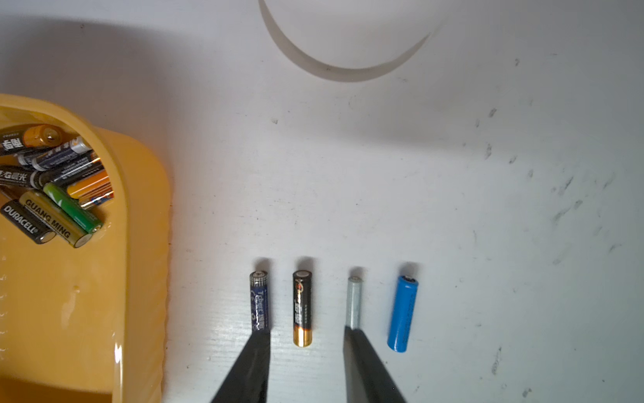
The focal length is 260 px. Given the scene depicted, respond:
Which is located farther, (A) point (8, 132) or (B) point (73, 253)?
(B) point (73, 253)

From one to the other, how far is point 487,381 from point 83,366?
314 millimetres

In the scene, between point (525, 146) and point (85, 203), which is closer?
point (85, 203)

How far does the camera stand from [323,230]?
0.635 ft

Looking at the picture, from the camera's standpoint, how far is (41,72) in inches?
6.75

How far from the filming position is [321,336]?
0.666 feet

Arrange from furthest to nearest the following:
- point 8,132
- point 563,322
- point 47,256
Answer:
1. point 563,322
2. point 47,256
3. point 8,132

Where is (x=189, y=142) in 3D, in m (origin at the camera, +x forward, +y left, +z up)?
(0.181, 0.096, 0.040)

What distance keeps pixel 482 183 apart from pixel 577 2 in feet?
0.410

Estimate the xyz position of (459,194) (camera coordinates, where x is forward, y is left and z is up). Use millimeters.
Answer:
(196, -98, 5)

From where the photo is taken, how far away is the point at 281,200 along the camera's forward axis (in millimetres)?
189

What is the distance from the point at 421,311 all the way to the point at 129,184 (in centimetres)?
20.9

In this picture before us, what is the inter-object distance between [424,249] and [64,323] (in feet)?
0.919

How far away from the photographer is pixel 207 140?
182 mm

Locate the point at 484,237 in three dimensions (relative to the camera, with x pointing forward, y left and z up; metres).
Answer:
(0.200, -0.117, -0.024)

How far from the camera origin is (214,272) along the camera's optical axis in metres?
0.193

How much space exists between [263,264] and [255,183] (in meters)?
0.057

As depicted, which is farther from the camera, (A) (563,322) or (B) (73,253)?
(A) (563,322)

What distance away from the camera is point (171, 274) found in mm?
193

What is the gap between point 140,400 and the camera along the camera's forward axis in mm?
159

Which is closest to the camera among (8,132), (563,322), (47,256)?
(8,132)

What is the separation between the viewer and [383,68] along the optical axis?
0.181 m

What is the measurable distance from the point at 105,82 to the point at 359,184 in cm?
19.5
